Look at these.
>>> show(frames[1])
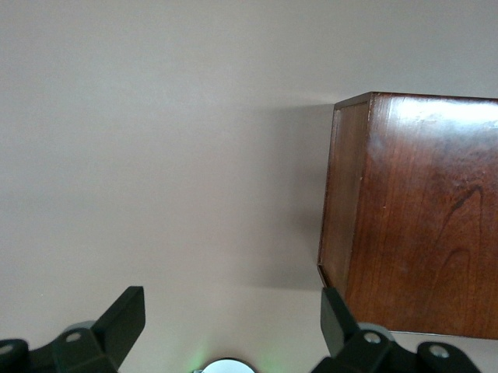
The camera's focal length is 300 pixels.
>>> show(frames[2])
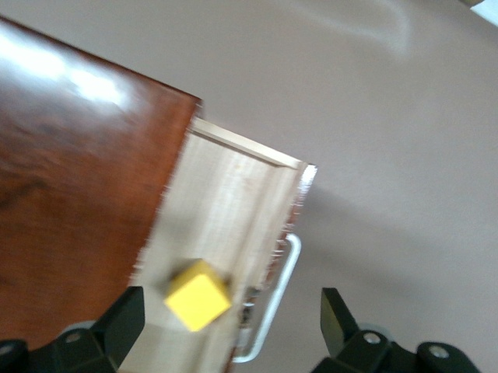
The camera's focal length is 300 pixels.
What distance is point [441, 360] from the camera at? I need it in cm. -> Its depth is about 9.1 cm.
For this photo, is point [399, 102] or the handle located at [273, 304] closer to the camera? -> The handle located at [273, 304] is closest.
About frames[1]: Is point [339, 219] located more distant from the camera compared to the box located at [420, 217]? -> yes
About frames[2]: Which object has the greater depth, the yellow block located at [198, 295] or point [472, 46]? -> It's point [472, 46].
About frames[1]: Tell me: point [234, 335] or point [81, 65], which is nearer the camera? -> Point [81, 65], I think.
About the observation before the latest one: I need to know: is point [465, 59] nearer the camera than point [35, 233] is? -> yes
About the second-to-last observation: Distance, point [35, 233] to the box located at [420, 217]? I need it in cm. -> Around 76.7 cm, point to point.
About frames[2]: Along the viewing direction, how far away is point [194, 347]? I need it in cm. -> Somewhere near 37.6 cm.
